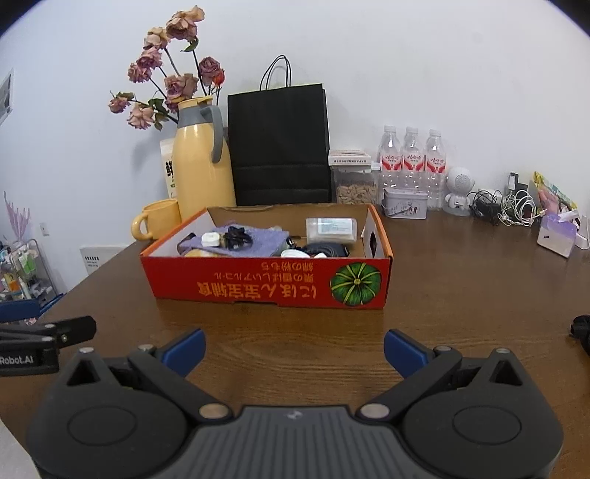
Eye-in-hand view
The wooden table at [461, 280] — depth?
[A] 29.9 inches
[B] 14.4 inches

B

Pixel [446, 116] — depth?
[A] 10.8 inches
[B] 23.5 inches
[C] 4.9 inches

B

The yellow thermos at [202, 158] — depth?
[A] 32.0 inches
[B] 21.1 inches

B

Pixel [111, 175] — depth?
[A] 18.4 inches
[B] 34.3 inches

B

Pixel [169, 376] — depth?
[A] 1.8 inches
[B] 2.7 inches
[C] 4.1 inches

B

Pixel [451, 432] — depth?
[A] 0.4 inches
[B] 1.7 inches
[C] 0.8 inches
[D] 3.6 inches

B

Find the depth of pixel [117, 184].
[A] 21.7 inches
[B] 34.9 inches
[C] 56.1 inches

B

